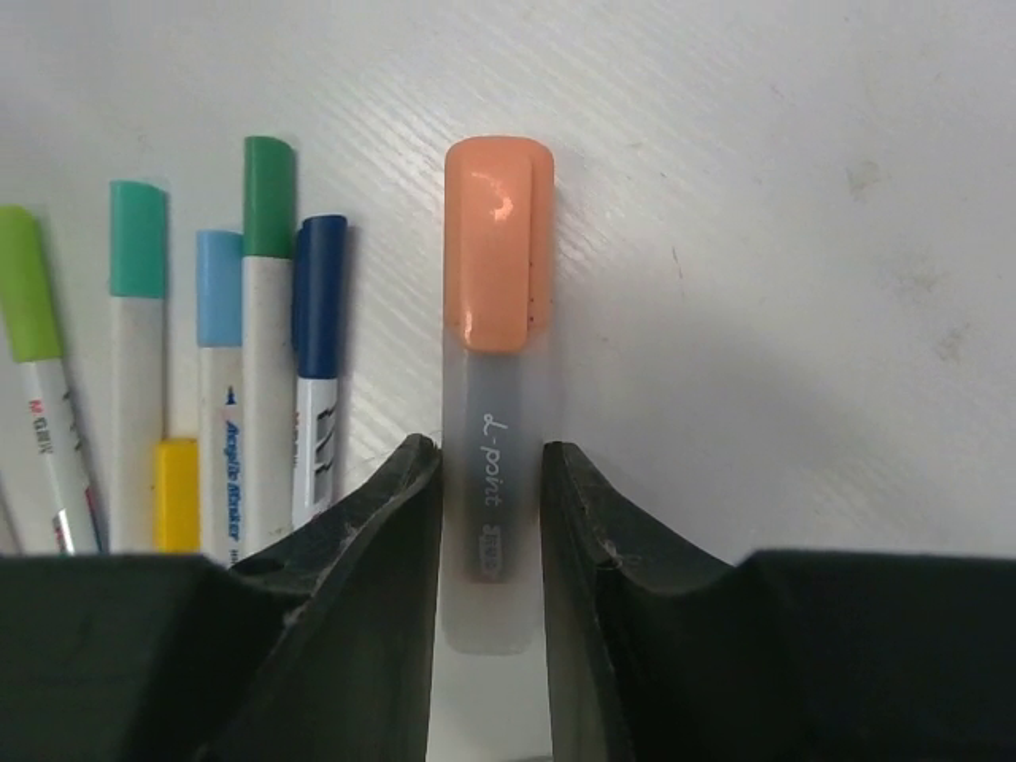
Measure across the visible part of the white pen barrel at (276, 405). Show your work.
Physical size ≈ 1.3 cm
Edges: (245, 405), (294, 405)
Size in pixels = 294 − 245 = 49 px
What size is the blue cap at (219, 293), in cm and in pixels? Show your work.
Physical size ≈ 3.0 cm
Edges: (219, 230), (219, 346)
Size in pixels = 346 − 230 = 116 px
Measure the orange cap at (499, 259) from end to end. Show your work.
Physical size ≈ 4.5 cm
Edges: (499, 137), (499, 353)
Size in pixels = 353 − 137 = 216 px
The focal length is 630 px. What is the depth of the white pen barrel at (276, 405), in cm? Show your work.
Distance from the camera = focal length × physical size / size in pixels = 630 × 1.3 / 49 = 16.7 cm
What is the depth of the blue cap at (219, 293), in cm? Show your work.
Distance from the camera = focal length × physical size / size in pixels = 630 × 3.0 / 116 = 16.3 cm
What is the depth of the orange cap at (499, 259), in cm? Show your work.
Distance from the camera = focal length × physical size / size in pixels = 630 × 4.5 / 216 = 13.1 cm
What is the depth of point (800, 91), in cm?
15.1
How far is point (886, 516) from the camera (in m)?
0.16
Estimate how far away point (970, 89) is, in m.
0.15
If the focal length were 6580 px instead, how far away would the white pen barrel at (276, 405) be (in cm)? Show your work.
Distance from the camera = focal length × physical size / size in pixels = 6580 × 1.3 / 49 = 174.6 cm
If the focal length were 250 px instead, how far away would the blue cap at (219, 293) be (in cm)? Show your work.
Distance from the camera = focal length × physical size / size in pixels = 250 × 3.0 / 116 = 6.5 cm
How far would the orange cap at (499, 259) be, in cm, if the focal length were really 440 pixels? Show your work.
Distance from the camera = focal length × physical size / size in pixels = 440 × 4.5 / 216 = 9.2 cm
